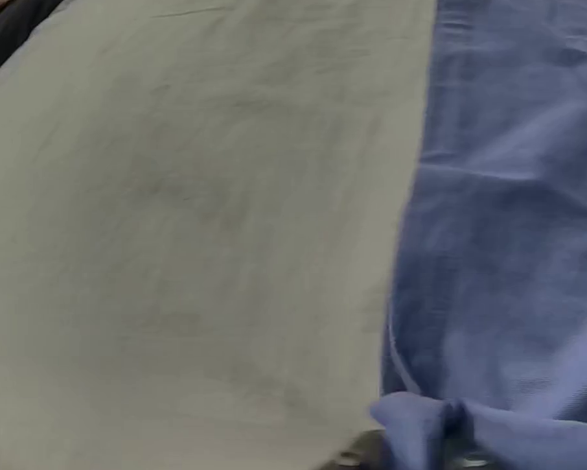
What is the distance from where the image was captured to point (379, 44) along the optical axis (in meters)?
0.203

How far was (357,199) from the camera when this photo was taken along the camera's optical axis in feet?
0.486

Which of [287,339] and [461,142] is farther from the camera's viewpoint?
[461,142]

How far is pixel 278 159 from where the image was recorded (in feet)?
0.560

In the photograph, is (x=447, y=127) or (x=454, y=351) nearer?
(x=454, y=351)

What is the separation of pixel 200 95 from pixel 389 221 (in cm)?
14.7

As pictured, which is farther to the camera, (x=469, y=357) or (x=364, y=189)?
(x=364, y=189)

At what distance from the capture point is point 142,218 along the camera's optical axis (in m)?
0.177

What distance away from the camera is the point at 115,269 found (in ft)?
0.548

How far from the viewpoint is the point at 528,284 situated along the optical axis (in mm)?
112

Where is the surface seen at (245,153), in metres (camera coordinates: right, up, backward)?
(-0.024, 0.039, -0.179)

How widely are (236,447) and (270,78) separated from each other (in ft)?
0.610

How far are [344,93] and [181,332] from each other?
0.450ft

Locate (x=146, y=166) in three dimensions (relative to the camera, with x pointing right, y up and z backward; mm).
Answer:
(-82, 37, -196)

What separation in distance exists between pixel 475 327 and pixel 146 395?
0.416ft

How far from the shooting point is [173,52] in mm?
263

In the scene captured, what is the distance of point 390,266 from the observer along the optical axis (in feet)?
0.424

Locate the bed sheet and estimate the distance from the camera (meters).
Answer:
(165,192), 0.181 meters
